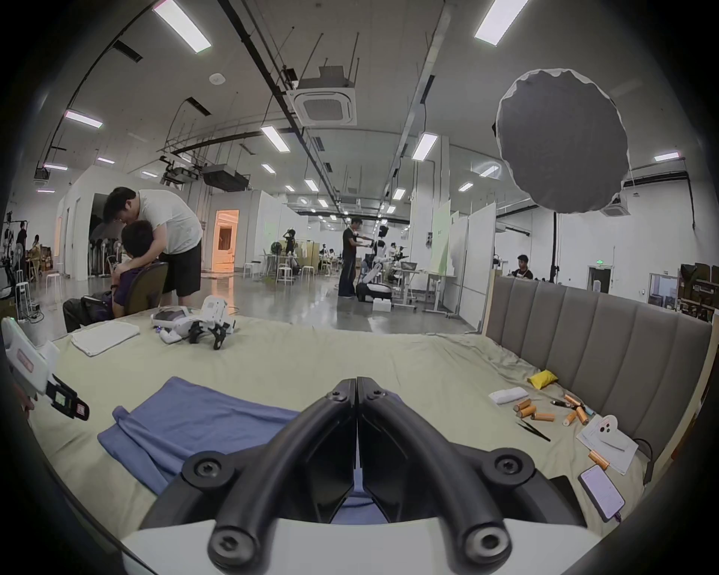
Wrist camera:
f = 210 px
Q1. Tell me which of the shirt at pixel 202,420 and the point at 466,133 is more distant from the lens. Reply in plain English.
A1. Between the point at 466,133 and the shirt at pixel 202,420, the one that lies farther from the camera is the point at 466,133.

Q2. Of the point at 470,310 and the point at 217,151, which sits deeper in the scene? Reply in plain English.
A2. Of the point at 470,310 and the point at 217,151, the one with the larger depth is the point at 217,151.

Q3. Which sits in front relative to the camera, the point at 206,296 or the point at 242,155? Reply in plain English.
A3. Between the point at 206,296 and the point at 242,155, the one that comes first in depth is the point at 206,296.

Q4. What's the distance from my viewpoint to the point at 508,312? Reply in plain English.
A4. Looking through the camera, the point at 508,312 is about 0.86 metres away.

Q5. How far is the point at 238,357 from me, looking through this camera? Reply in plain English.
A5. The range from the camera to the point at 238,357 is 0.63 metres.

